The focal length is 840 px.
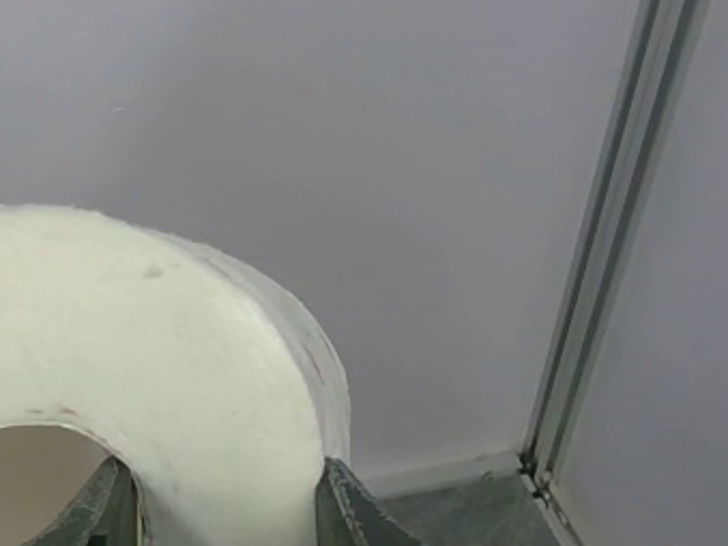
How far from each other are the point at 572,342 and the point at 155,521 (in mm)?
651

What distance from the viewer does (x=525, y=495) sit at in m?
0.799

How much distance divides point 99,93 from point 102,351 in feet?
1.367

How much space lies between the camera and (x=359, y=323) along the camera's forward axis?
68.3cm

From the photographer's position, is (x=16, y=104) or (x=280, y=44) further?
(x=280, y=44)

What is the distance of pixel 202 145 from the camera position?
1.804 ft

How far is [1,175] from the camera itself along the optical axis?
516 millimetres

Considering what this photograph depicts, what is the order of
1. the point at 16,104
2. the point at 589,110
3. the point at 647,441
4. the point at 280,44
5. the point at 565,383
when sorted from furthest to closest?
the point at 565,383
the point at 647,441
the point at 589,110
the point at 280,44
the point at 16,104

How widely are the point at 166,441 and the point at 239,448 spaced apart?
0.012 metres

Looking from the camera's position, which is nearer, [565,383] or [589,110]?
[589,110]

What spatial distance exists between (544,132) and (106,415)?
1.772 feet

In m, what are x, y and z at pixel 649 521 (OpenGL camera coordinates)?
(0.228, -0.201, -0.696)

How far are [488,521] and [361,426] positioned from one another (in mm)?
146

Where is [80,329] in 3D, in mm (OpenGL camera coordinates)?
(-45, -9, -128)

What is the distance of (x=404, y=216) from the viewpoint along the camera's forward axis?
2.078 feet

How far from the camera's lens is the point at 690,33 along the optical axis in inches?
22.98

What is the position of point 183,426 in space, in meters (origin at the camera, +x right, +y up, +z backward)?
(-0.029, -0.024, -0.129)

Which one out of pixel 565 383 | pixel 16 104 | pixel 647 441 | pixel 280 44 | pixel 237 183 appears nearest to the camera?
pixel 16 104

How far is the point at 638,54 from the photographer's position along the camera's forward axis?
604 mm

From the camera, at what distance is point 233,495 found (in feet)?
0.425

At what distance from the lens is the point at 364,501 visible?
0.120m

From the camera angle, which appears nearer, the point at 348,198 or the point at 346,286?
the point at 348,198

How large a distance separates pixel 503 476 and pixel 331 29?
0.471m
